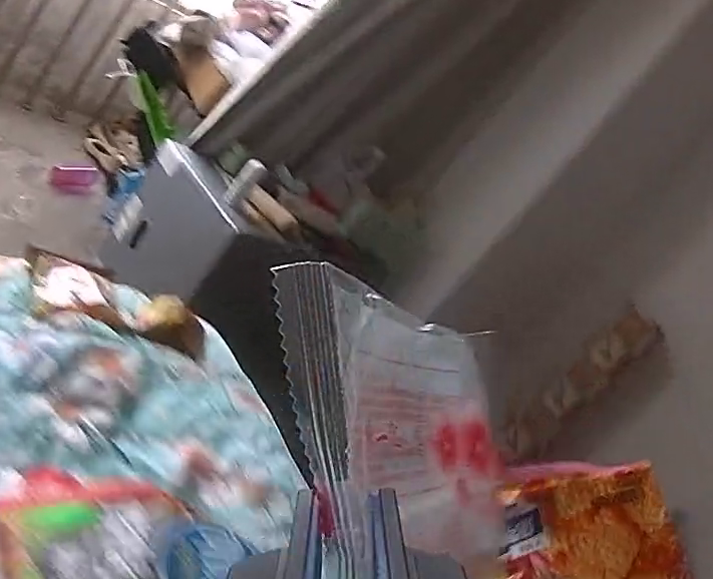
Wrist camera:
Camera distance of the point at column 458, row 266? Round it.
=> Approx. 1.7 m.
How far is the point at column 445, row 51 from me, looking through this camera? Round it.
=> Approx. 1.6 m.
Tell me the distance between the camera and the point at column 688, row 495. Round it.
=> Approx. 1.7 m.
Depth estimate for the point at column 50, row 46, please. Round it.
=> Approx. 1.9 m.
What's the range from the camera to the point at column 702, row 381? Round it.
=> Approx. 1.8 m.
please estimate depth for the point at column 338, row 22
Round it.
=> Approx. 1.3 m.
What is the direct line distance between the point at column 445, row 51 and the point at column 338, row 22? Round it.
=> Approx. 0.4 m.
